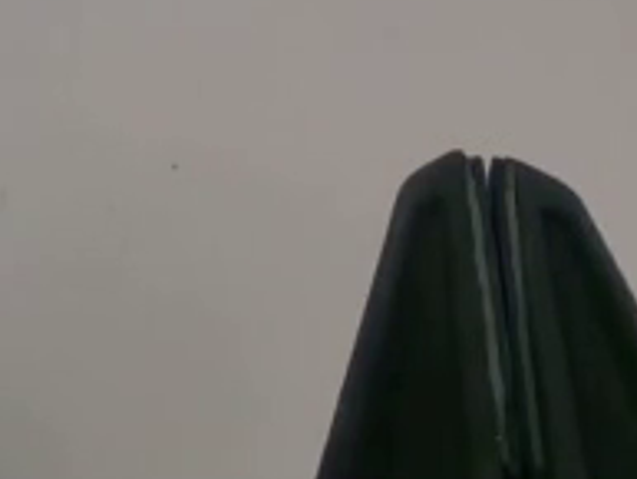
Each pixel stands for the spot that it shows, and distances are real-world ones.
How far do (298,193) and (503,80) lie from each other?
0.100 m

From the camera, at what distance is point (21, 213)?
0.398 m

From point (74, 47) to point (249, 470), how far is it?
0.209 meters

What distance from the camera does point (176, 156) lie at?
412 mm

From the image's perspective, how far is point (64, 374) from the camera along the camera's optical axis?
35.6cm

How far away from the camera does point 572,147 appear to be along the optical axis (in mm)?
406

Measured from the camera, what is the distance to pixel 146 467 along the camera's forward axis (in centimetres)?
33.4

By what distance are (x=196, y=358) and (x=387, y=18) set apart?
0.594ft

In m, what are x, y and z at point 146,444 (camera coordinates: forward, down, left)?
(0.339, 0.063, 0.051)

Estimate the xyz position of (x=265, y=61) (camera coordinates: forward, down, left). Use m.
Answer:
(0.444, -0.073, 0.020)

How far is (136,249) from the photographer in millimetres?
385

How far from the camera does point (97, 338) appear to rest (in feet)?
1.191

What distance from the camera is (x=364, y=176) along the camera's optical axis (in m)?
0.400

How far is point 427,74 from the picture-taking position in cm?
43.6

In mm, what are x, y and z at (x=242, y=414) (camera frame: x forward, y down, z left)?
(343, 54, 22)
